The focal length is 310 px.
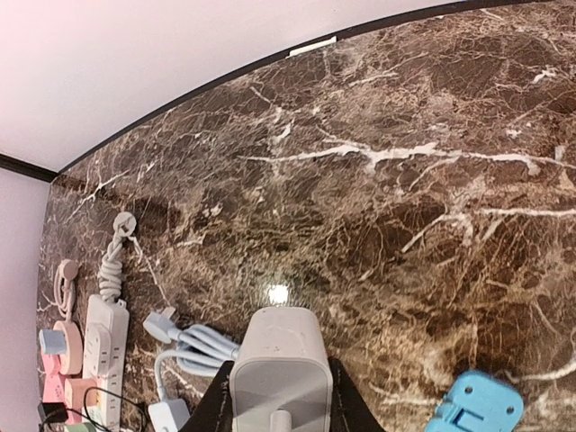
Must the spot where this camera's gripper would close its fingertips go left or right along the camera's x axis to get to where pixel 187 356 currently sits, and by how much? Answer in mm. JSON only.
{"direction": "left", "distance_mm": 88}

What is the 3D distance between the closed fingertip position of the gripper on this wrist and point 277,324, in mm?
17

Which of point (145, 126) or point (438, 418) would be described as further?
point (145, 126)

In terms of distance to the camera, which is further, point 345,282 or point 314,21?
point 314,21

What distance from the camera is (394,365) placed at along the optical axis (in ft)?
0.656

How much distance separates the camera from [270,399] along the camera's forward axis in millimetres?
76

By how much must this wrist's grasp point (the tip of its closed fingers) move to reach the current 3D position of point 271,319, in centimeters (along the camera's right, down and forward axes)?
(-0.3, -1.6, 0.9)

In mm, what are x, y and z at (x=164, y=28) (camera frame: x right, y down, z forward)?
(-137, -222, 300)

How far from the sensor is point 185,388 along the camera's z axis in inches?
11.62

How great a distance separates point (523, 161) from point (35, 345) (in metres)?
0.990

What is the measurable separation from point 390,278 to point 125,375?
0.371 metres

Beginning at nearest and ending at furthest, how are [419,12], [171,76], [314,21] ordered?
[419,12]
[314,21]
[171,76]

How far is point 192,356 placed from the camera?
0.859 ft

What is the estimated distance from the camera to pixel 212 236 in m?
0.317

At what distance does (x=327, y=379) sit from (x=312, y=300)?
0.172m

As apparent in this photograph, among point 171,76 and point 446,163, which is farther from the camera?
point 171,76

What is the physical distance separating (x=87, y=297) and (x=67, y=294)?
6.6 centimetres

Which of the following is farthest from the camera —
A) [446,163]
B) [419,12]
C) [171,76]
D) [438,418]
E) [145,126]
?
[145,126]

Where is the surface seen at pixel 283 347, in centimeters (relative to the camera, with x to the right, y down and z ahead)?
(0.1, 3.7, 8.2)

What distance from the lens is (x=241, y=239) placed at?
0.297 meters

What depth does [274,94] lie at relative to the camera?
0.316m

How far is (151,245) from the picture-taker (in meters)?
0.369

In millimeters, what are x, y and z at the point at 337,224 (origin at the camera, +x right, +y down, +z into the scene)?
(47, 7, 250)

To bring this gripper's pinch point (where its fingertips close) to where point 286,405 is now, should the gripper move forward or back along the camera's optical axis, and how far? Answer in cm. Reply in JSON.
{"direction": "back", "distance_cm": 1.8}

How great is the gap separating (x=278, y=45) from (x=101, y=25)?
22.2 centimetres

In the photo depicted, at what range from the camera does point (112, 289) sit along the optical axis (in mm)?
368

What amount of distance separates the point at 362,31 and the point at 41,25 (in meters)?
0.390
